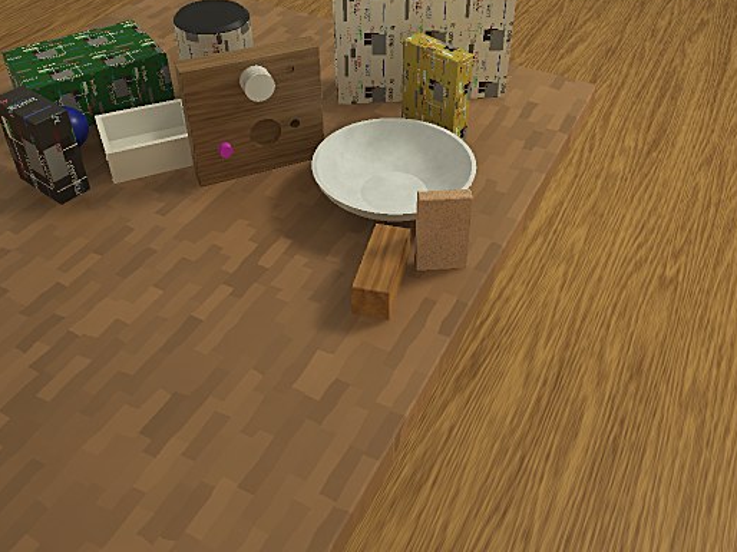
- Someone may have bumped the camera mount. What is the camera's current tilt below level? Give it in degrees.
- 44°.
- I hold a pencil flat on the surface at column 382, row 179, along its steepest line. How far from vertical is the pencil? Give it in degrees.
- 89°.
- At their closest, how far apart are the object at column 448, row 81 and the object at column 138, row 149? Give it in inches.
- 8in.
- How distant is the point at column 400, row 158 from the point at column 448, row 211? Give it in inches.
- 6in.
